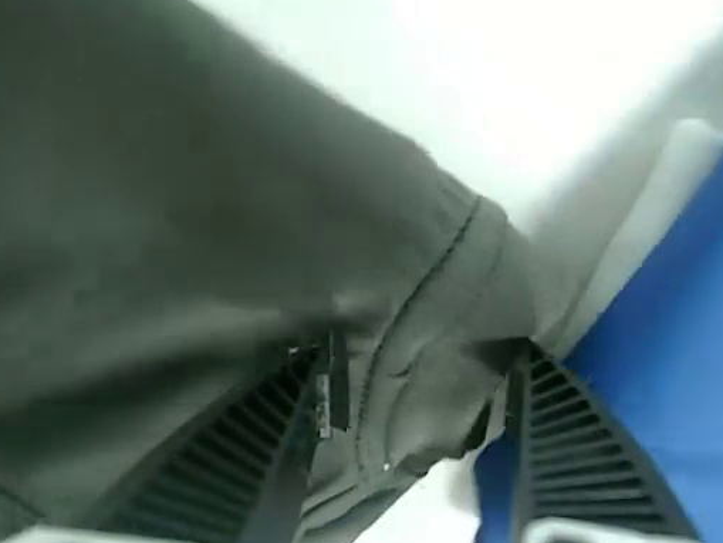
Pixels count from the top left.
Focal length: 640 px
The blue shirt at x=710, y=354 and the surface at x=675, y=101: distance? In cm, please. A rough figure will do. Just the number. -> 5
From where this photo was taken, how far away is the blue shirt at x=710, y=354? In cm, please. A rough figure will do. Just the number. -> 11
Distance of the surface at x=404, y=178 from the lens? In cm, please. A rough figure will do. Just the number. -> 13
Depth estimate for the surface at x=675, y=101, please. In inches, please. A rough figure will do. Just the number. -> 5
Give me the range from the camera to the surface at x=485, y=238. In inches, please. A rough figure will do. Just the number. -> 5
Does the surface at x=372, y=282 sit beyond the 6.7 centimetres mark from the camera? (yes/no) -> Yes
